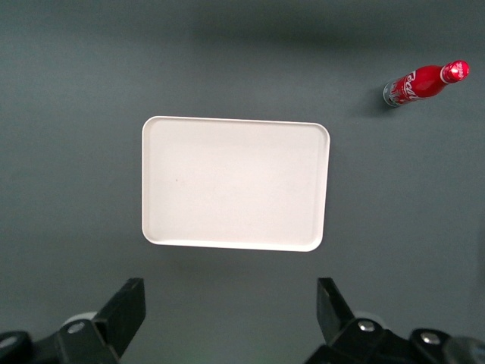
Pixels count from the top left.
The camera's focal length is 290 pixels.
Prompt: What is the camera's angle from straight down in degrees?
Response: 7 degrees.

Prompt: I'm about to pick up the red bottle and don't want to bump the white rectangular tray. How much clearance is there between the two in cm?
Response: 12.3cm.

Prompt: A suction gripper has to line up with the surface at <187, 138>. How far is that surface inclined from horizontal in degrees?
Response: 0 degrees.

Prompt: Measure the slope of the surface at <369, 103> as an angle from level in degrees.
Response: 0 degrees.

